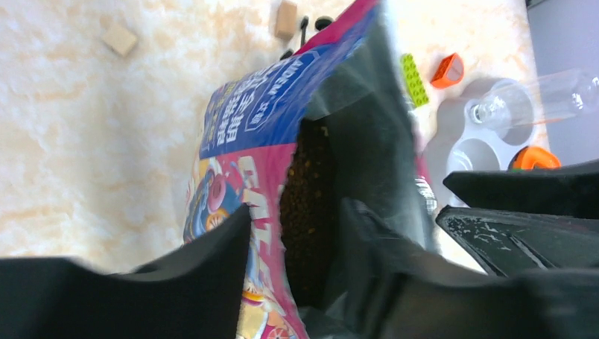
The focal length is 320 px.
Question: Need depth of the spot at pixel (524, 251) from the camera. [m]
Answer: 0.165 meters.

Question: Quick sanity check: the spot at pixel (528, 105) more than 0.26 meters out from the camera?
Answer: Yep.

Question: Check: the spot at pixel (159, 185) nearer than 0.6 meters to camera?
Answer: Yep.

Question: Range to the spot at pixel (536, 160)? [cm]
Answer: 65.7 centimeters.

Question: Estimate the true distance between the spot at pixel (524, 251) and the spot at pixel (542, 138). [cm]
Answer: 69.9 centimeters.

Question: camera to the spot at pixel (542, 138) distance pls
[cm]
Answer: 70.9 centimeters.

